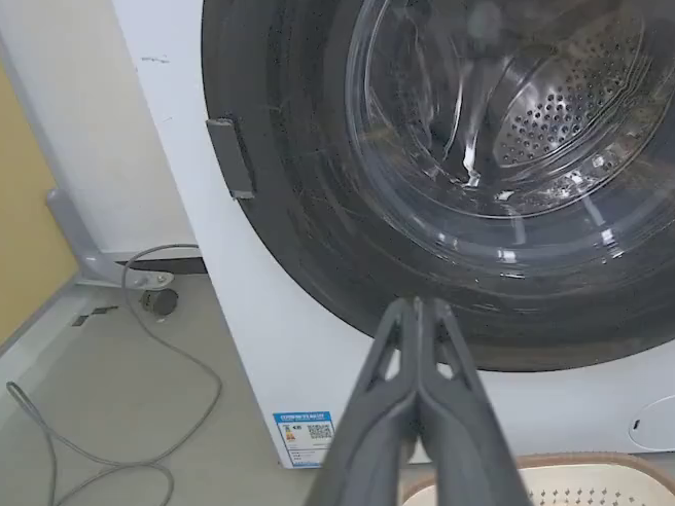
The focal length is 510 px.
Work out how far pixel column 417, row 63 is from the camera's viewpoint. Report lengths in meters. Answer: 0.405m
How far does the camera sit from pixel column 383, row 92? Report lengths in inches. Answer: 16.3in
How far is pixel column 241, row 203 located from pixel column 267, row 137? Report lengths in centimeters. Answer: 5.7cm
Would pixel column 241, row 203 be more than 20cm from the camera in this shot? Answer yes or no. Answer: yes
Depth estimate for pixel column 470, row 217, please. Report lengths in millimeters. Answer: 466mm
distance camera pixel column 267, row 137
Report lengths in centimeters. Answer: 39.1cm
